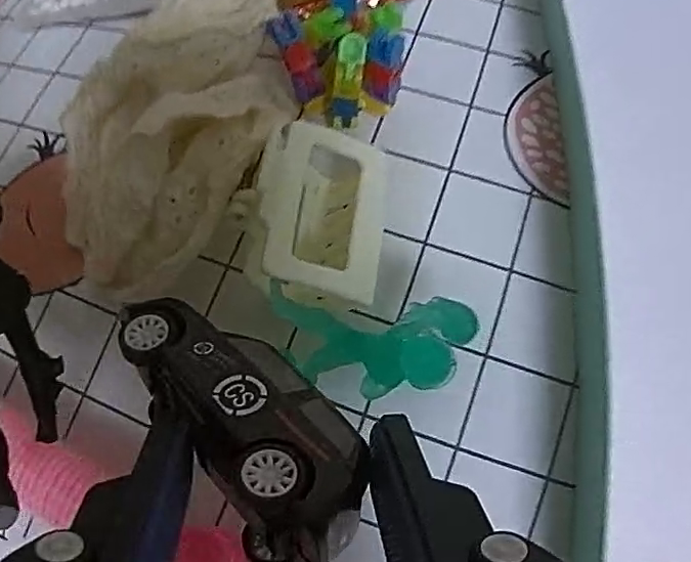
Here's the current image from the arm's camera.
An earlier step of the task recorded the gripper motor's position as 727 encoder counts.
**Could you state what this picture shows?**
The picture shows a gripper positioned around a black toy car amid an assortment of small toys and a crumpled cloth on a patterned surface.

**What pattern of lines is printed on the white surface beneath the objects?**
The white surface is printed with a grid of dark lines.

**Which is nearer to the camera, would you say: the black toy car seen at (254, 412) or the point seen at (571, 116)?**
The black toy car

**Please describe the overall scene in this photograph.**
Several small objects lie on a white surface printed with a grid and fruit illustrations. A dark toy vehicle is between the gripper's jaws, with a translucent green item, a cream plastic piece, a crumpled beige cloth and a colourful translucent toy beyond it. A pink ribbed item and a black object are partly visible on the left.

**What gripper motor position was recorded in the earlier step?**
727 encoder counts

